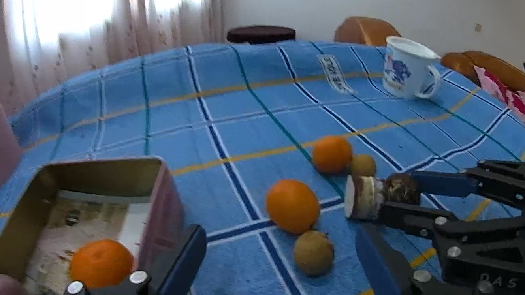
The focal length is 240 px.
**Hey, quick one: is the white mug @ column 409, row 61 or the brown fruit @ column 312, row 253 the smaller object in real life?**
The brown fruit.

**In this photo, which way must the white mug @ column 409, row 61 travel vertically to reach the brown fruit @ column 312, row 253: up or down?**
Down.

**The white mug @ column 409, row 61 is fixed in place; which horizontal direction should the brown fruit @ column 312, row 253 be shifted to reach it?**
Right.

